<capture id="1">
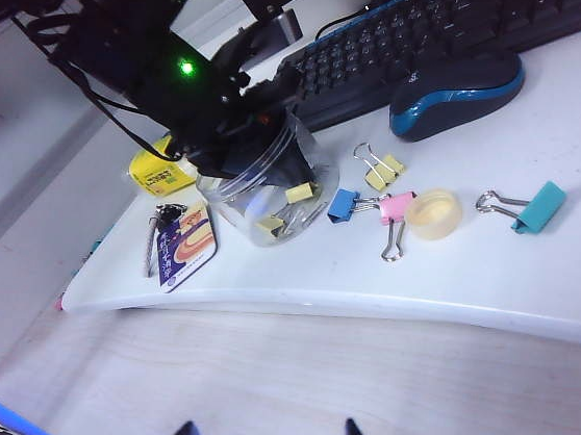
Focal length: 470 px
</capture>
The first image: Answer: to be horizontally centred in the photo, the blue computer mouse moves left.
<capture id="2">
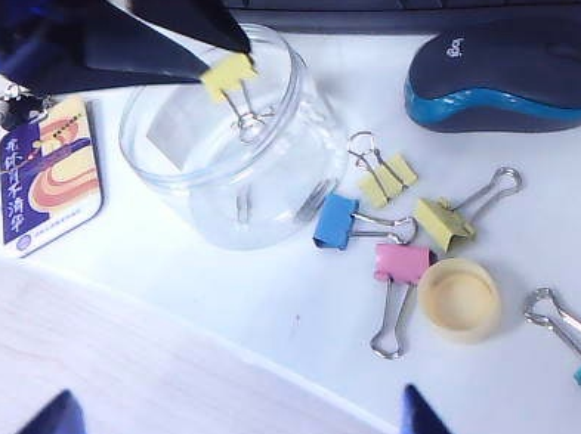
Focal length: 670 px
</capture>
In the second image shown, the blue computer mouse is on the right.
